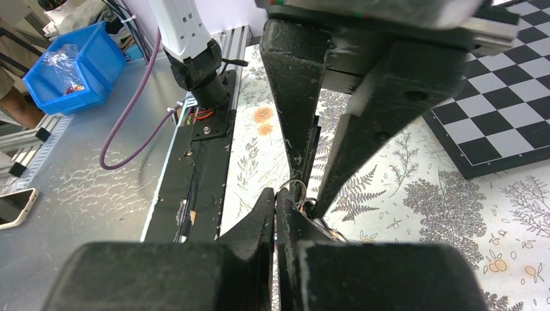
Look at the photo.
**Check which of pixel (1, 173) and pixel (191, 240) is farther from the camera.**
Pixel (1, 173).

**Distance between pixel (404, 221) and pixel (57, 172) please
Use millimeters.**
Approximately 676 millimeters.

**Pixel (35, 142) — depth? Use millimeters.**
Approximately 686 millimeters.

**I'm trying to figure out if pixel (57, 172) or pixel (404, 221) is closer to the camera. Which?**
Pixel (404, 221).

**300 millimeters: is pixel (281, 153) farther than that from the camera?**
Yes.

